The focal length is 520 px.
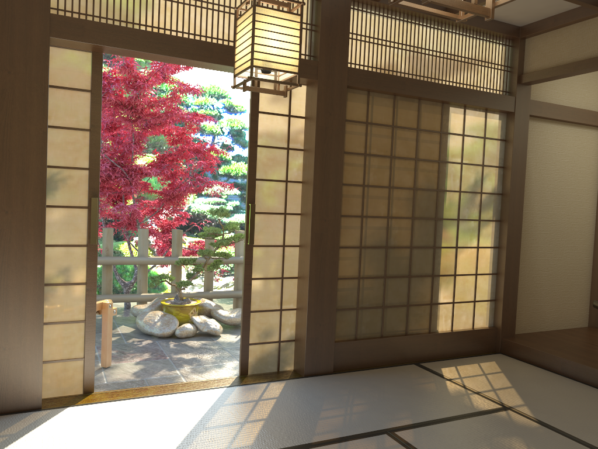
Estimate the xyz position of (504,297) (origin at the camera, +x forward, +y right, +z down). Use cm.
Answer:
(482, 192, 68)

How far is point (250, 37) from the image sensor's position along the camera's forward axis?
210cm

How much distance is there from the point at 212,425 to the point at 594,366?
302 centimetres

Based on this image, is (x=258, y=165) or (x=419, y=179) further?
(x=419, y=179)

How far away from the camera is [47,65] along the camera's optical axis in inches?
120

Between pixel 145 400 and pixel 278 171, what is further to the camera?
pixel 278 171

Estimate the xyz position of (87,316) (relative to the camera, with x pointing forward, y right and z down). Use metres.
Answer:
(3.41, -1.39, 0.61)

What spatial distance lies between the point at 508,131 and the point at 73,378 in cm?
414

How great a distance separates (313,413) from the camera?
10.7 feet

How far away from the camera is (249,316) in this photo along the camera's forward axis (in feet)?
12.8

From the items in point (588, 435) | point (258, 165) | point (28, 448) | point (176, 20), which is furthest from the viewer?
point (258, 165)

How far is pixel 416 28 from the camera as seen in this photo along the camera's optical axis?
430cm

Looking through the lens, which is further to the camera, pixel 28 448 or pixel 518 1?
pixel 518 1

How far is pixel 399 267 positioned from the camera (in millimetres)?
4383

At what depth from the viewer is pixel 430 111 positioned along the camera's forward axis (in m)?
4.42

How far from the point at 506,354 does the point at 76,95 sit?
418 centimetres

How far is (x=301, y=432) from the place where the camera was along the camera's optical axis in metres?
2.98

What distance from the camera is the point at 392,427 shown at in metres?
3.11

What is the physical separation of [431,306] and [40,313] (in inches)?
122

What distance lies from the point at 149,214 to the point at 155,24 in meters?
4.01

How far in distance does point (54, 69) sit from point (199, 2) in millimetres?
1043

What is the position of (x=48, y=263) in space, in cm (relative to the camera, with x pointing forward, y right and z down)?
(330, -159, 25)

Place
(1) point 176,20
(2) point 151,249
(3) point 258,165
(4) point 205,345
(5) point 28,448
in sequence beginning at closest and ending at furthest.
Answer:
(5) point 28,448
(1) point 176,20
(3) point 258,165
(4) point 205,345
(2) point 151,249
